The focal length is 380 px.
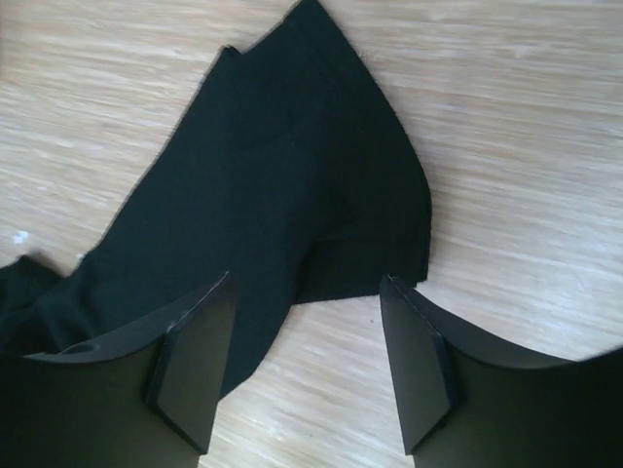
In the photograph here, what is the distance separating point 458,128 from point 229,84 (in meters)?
0.12

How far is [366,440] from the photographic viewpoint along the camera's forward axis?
232 mm

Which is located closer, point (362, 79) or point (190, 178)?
point (362, 79)

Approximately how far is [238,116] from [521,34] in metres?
0.14

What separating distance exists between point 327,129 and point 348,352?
0.13m

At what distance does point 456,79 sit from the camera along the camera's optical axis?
171mm

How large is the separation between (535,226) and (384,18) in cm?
11.9

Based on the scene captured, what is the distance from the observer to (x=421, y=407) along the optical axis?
8.9 cm

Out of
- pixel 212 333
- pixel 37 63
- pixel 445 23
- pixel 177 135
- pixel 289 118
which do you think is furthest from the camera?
pixel 37 63

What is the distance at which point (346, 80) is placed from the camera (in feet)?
0.61

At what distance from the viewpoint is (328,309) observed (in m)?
0.22

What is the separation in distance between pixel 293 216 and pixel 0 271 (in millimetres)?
267

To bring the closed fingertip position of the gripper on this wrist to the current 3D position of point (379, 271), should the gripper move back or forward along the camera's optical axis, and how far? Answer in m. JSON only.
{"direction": "forward", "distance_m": 0.050}

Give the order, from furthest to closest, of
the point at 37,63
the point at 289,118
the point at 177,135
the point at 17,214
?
the point at 17,214
the point at 37,63
the point at 177,135
the point at 289,118

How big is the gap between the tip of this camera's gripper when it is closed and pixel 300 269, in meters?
0.07

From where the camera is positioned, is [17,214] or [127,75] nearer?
[127,75]

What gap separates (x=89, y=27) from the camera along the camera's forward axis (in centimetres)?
24.1

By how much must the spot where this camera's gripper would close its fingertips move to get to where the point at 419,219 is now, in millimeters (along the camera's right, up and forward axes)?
(55, 25, 38)

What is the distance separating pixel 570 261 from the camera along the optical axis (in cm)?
16.9

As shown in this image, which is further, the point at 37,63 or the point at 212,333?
the point at 37,63

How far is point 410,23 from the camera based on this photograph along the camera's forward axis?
0.566 ft

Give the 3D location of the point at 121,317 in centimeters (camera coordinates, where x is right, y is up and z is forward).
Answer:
(-14.1, -6.1, 27.8)

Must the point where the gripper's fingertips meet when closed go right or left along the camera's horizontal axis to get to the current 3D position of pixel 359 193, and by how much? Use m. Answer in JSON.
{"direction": "right", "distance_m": 0.027}

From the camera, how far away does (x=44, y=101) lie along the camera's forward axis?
0.886ft

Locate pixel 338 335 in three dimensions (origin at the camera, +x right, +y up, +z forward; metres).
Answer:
(0.015, -0.060, 0.222)

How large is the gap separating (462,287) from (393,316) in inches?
3.35

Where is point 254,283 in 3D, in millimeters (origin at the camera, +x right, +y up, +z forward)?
(-35, -30, 231)
